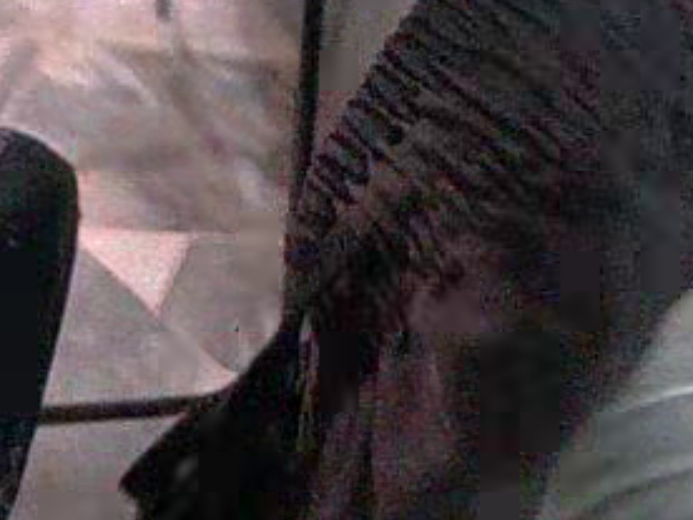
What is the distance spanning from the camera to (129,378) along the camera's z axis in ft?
2.926

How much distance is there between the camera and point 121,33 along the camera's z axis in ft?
3.800

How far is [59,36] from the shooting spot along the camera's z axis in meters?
1.138

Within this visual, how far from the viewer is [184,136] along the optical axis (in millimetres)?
1064

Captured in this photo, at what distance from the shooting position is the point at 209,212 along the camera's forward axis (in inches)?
39.54

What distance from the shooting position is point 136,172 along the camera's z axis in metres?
1.023

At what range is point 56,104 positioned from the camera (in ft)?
3.515

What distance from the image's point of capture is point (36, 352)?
0.092m

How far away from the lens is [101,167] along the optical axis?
1.022m

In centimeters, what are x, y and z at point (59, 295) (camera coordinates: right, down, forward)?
(-2.8, 0.3, 9.9)

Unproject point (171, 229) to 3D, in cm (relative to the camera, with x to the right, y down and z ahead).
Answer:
(-16.9, -3.0, 98.5)
